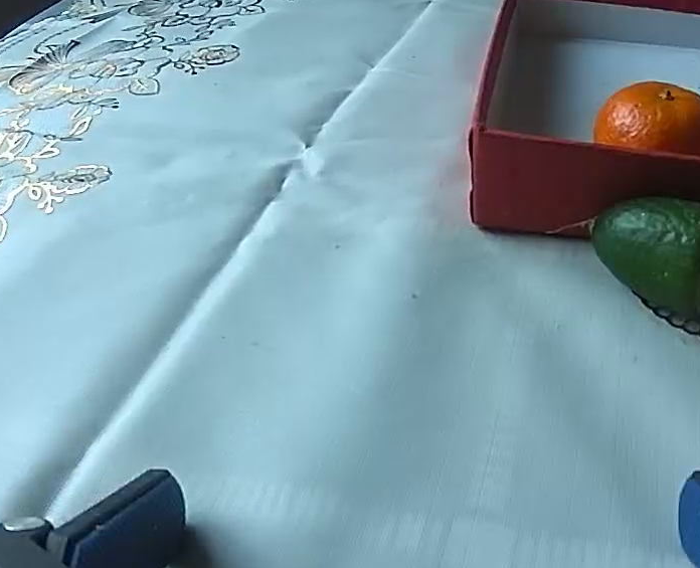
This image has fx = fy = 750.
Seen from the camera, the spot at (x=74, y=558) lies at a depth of 4.0 in.
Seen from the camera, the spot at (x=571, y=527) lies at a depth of 5.7 in.
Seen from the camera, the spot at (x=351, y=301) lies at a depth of 8.2 in.
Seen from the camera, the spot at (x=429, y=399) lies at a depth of 7.0 in.
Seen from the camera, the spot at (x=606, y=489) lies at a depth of 5.9 in.
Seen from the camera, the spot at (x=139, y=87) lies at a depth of 13.7 in.
